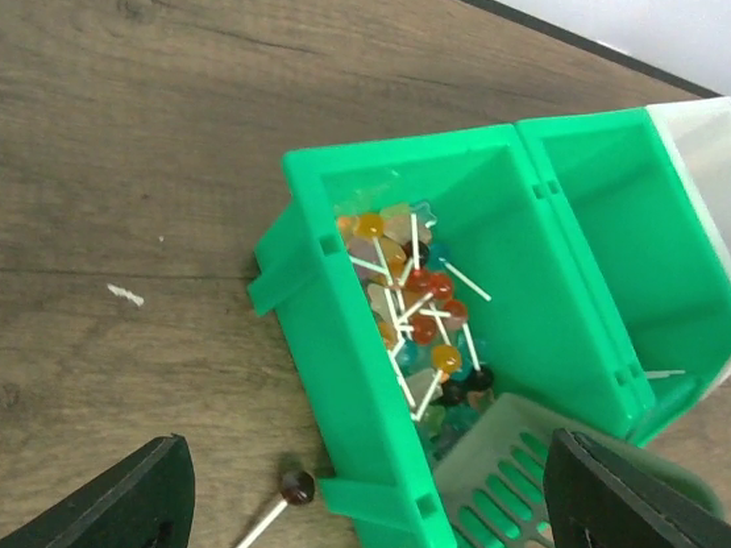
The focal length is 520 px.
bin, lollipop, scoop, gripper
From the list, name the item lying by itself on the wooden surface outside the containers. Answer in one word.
Lollipop
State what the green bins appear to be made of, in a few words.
Molded plastic
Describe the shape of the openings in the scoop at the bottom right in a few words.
Long, rounded slots
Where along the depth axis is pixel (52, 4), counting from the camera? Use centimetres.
23.3 cm.
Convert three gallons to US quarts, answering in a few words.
12 quarts
